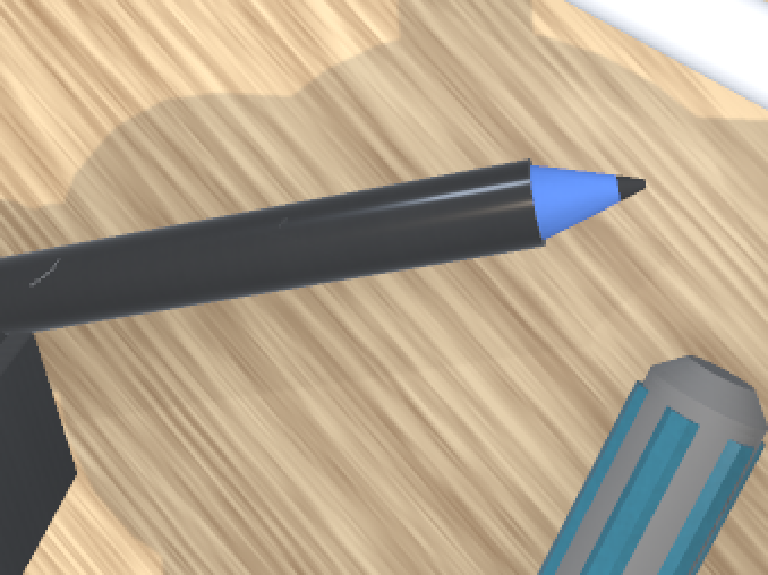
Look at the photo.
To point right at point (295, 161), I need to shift 1 inch to the left and 1 inch up.
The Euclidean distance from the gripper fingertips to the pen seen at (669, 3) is 2 inches.
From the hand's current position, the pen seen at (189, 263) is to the left.
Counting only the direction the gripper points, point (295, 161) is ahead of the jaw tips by 1 inch.
